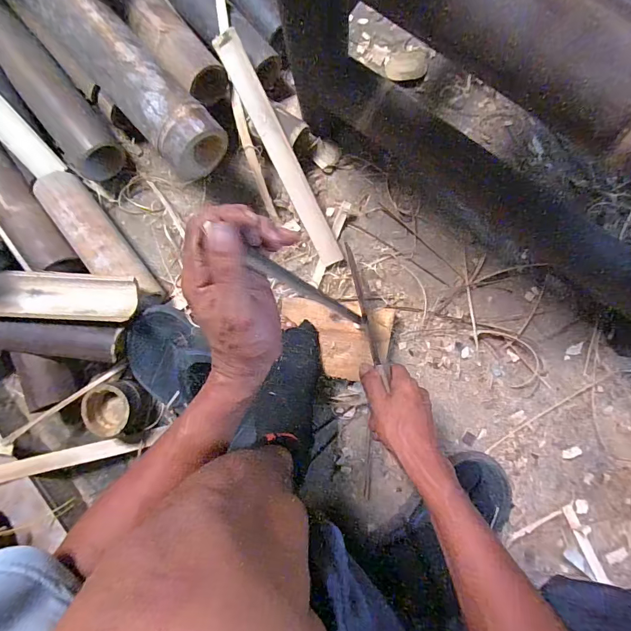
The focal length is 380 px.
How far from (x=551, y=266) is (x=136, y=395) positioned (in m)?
0.653

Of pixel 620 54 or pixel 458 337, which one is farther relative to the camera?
pixel 458 337

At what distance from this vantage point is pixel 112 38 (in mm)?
492

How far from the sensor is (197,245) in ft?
0.871

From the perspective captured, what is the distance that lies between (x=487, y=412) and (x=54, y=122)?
2.653 ft

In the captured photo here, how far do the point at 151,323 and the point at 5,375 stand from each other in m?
0.265

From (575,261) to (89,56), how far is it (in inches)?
29.45

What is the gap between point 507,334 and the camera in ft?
1.921

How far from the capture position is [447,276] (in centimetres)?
59.4

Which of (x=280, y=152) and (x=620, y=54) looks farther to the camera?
(x=280, y=152)

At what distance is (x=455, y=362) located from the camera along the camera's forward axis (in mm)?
592

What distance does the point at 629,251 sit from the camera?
1.845 feet

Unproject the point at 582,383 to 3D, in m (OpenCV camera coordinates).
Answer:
(0.397, 0.102, 0.570)

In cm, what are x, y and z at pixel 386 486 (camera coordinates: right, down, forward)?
(10.9, 26.2, 58.8)

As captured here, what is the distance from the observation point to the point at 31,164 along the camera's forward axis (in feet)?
1.951

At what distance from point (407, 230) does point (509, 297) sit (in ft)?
0.611

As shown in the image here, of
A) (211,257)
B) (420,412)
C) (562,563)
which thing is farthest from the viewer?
(562,563)

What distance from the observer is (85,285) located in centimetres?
55.2

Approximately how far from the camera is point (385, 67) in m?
0.603

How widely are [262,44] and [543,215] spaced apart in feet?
1.620

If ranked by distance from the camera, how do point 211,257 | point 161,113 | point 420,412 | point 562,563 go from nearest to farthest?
point 211,257 → point 420,412 → point 161,113 → point 562,563

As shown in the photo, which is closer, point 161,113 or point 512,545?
point 161,113

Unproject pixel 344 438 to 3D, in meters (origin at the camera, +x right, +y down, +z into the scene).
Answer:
(0.046, 0.192, 0.598)
